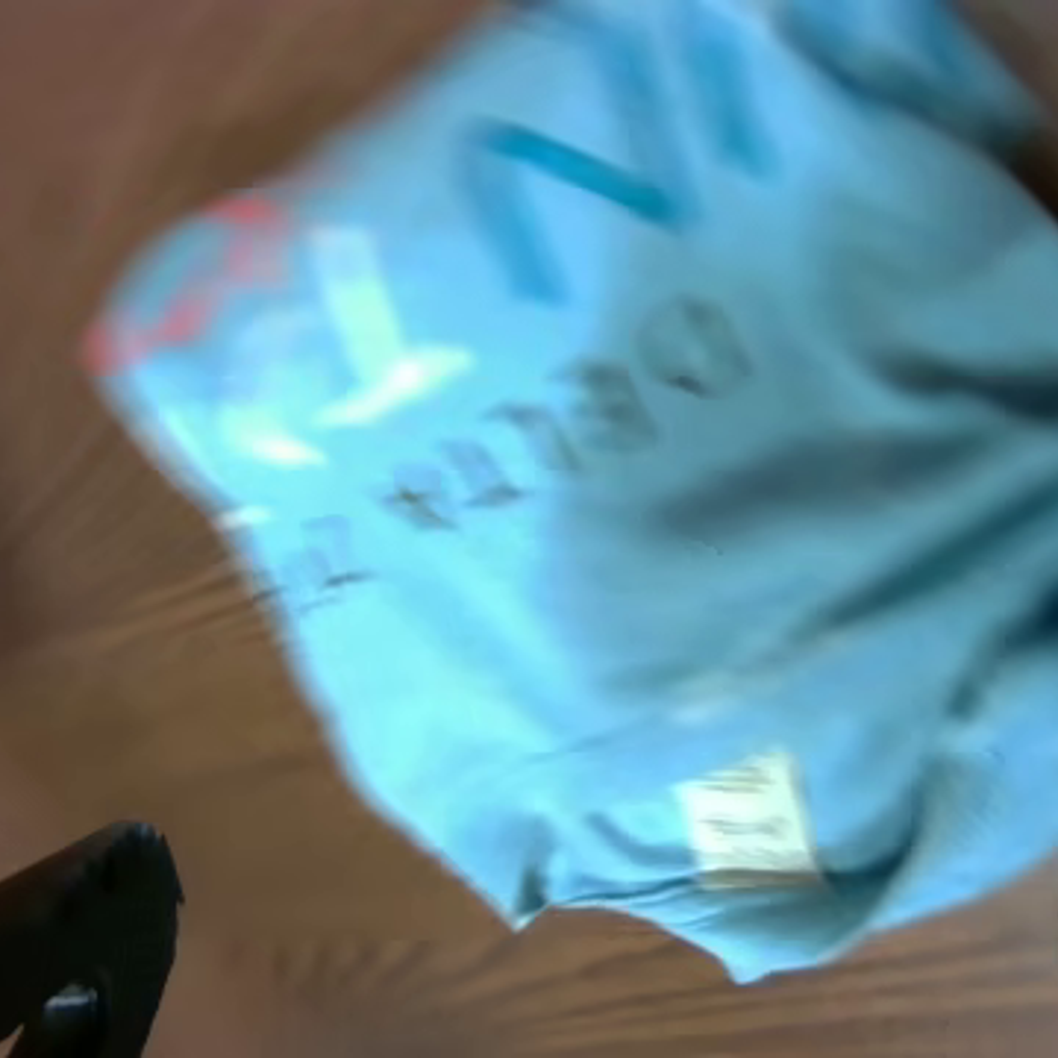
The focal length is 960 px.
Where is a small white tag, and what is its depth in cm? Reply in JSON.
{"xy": [750, 836], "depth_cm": 21.0}
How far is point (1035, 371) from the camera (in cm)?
16.2
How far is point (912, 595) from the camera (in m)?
0.176
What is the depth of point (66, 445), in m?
0.322
